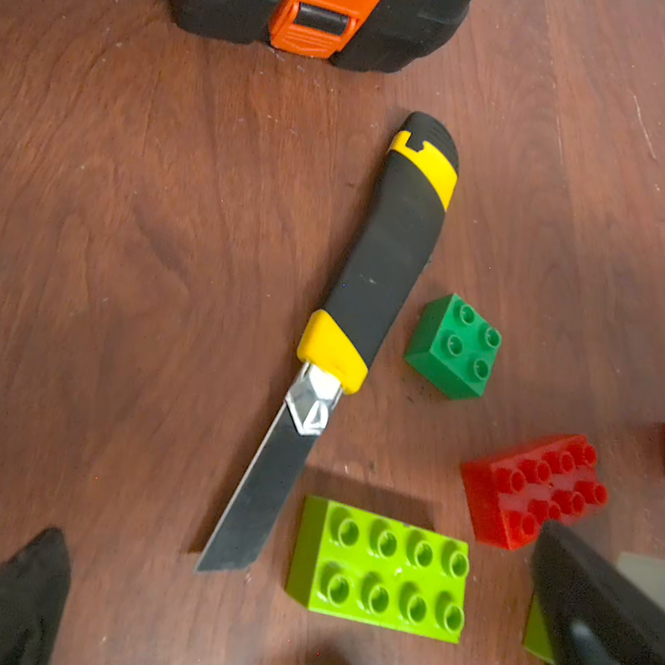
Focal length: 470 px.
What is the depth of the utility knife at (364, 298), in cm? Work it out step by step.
Real span ≈ 20.5 cm
Edges: (239, 570), (444, 126)
Apparent span = √((444 - 239)² + (570 - 126)²) = 489 px
Distance = focal length × real span / apparent span = 470 × 20.5 / 489 = 19.7 cm
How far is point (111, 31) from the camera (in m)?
0.196
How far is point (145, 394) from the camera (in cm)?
16.6
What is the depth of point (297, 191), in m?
0.214
